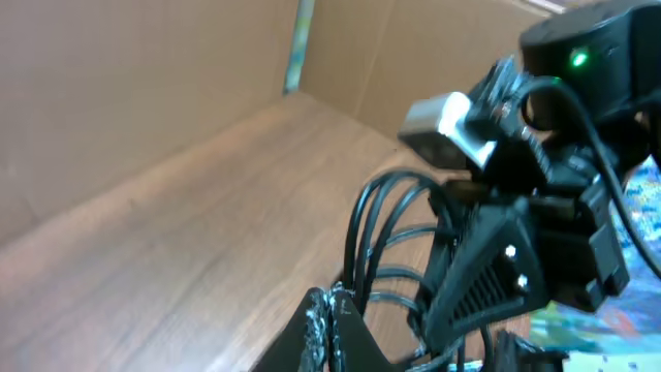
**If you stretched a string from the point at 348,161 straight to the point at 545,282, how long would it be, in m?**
About 0.697 m.

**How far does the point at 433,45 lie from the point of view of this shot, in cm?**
About 79.7 cm.

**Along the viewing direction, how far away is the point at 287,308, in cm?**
About 55.0 cm.

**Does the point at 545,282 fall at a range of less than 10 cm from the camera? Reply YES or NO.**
NO.

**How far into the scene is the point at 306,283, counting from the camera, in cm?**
About 58.9 cm.

